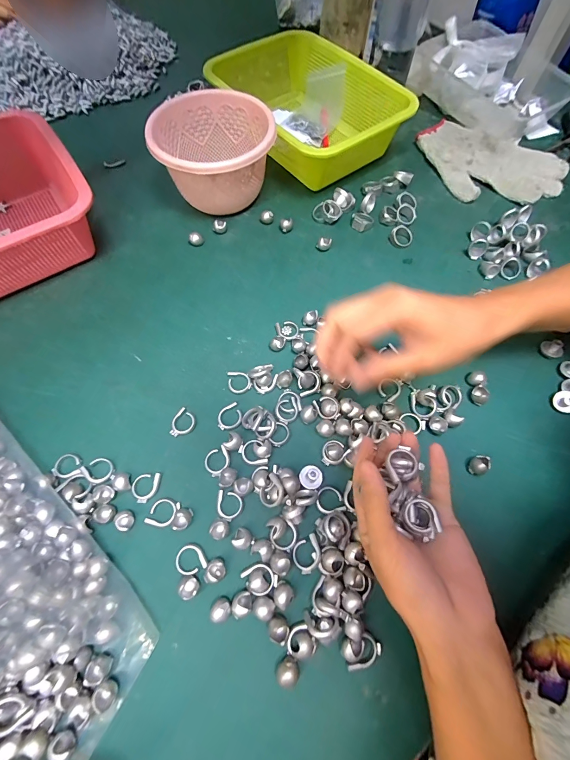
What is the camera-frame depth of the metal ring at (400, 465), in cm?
24.9
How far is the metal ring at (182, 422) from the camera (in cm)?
32.4
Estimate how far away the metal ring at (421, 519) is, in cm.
23.4
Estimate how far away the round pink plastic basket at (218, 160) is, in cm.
42.6
